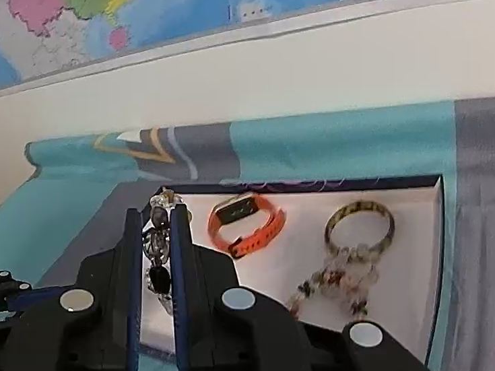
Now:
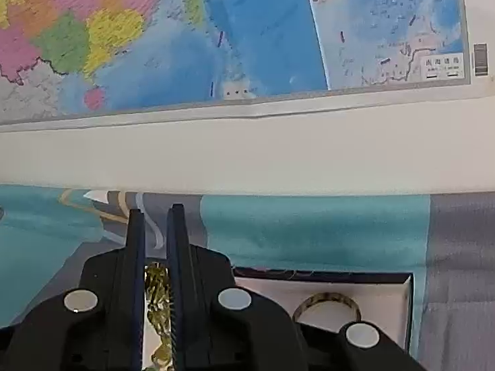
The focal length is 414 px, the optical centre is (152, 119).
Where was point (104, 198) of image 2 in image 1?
[137, 137]
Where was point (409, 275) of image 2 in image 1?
[439, 177]
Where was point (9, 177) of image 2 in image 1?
[44, 132]
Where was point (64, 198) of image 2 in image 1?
[99, 143]
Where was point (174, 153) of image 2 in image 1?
[200, 83]
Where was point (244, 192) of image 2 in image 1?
[271, 115]
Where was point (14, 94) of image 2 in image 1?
[42, 47]
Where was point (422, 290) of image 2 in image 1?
[454, 194]
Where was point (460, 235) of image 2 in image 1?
[488, 142]
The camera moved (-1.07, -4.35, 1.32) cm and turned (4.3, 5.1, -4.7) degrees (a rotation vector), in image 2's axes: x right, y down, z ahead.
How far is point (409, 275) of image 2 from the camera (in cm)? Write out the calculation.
Match in image 1: (439, 177)
Lens distortion: too large to triangulate
Estimated depth ≈ 27.5 cm
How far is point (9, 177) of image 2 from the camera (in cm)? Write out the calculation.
Match in image 1: (44, 132)
Lens distortion: too large to triangulate
Estimated depth ≈ 70.7 cm
